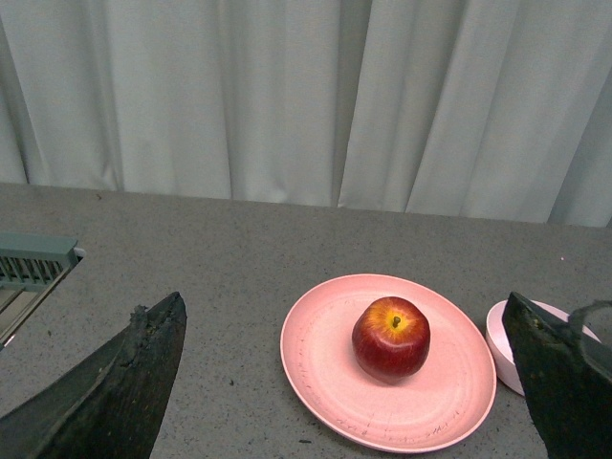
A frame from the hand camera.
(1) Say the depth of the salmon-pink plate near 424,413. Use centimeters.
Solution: 37.4
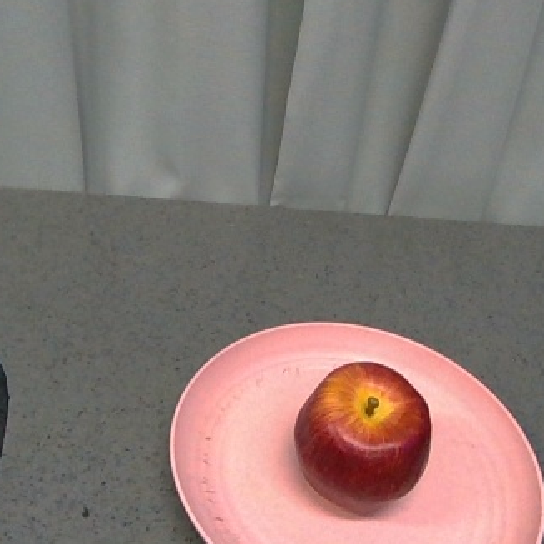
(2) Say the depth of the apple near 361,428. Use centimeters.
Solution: 36.9
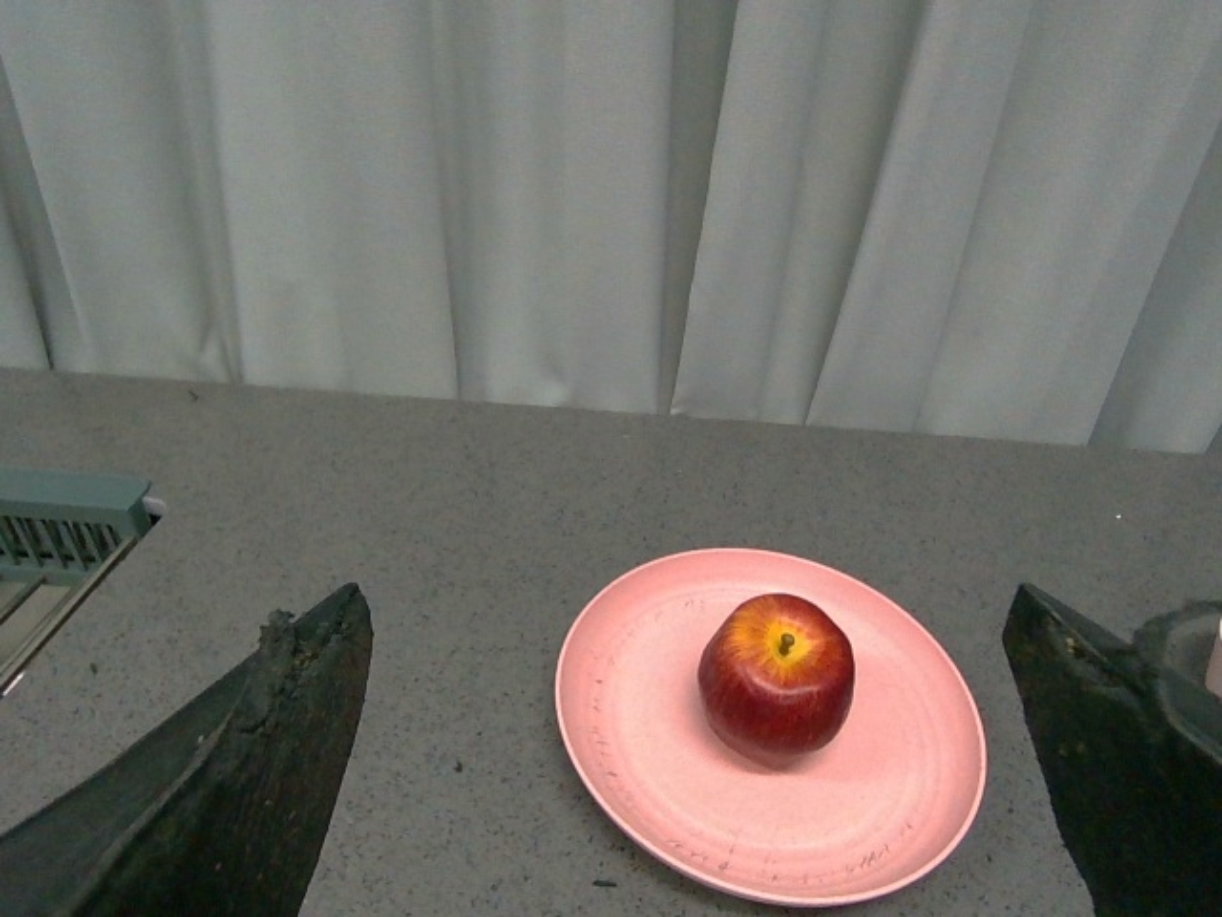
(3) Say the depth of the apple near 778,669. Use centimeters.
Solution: 37.0
